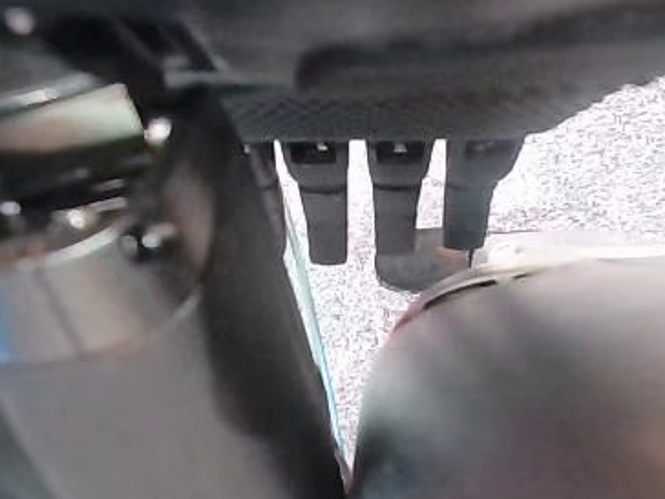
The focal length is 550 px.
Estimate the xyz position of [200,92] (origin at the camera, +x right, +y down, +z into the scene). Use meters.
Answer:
(-0.015, -0.017, 0.062)

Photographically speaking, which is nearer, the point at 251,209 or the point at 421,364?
the point at 251,209

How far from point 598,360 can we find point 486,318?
2.2 cm

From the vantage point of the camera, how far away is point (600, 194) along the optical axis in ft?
2.143

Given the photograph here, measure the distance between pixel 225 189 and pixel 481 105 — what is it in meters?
0.032

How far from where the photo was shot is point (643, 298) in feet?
0.316

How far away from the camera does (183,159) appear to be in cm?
5.8

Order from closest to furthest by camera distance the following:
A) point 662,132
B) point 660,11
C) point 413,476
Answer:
point 660,11, point 413,476, point 662,132

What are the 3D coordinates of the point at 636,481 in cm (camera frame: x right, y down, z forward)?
(3.8, 2.9, 6.6)

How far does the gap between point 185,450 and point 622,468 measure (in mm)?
56

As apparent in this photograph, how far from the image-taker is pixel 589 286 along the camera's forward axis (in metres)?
0.104

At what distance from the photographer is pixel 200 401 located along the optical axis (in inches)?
2.51

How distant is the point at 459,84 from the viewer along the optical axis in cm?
6.2

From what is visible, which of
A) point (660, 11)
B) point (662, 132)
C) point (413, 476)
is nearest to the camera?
point (660, 11)

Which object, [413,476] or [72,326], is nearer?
[72,326]

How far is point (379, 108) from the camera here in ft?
0.229

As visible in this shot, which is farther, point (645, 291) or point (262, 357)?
point (645, 291)

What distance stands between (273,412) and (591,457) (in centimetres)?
4.3

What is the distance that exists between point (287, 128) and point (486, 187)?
0.064 m

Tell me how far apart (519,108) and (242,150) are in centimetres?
3.5

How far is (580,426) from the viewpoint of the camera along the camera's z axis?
75 millimetres

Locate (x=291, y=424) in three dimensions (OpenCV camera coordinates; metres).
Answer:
(-0.006, 0.024, 0.074)

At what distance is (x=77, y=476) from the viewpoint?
0.228ft
